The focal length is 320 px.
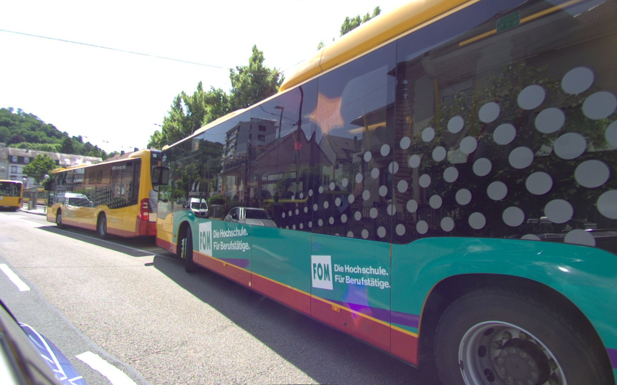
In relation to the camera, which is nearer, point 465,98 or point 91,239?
point 465,98

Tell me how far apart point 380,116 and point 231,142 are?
260cm

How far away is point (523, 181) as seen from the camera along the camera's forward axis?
6.00ft

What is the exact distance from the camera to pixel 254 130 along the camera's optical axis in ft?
15.0

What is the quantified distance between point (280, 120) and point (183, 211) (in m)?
3.85

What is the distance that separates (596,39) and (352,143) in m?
4.35

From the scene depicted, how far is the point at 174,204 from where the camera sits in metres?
7.23

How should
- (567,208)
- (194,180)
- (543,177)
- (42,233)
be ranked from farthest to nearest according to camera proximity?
(42,233) → (194,180) → (543,177) → (567,208)

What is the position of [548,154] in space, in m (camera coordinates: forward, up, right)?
(1.74, 0.20, 1.33)

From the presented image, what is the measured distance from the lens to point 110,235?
11.3 m

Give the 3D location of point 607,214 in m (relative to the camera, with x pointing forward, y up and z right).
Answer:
(1.51, -0.11, 1.43)

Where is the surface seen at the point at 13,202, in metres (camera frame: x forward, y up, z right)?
(34.46, -1.14, -31.20)

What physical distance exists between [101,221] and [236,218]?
9896mm

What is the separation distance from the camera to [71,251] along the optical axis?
7.71 meters

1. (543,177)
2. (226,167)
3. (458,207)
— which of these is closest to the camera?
(543,177)

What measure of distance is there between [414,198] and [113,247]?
8654 mm

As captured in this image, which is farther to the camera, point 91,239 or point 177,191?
point 91,239

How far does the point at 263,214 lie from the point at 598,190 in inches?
124

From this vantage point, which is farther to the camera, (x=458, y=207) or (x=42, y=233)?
(x=42, y=233)

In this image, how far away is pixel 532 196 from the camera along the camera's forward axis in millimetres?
1784

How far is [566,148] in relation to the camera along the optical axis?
1.71 m

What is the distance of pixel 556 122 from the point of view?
1726 mm

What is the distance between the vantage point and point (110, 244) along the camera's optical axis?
357 inches
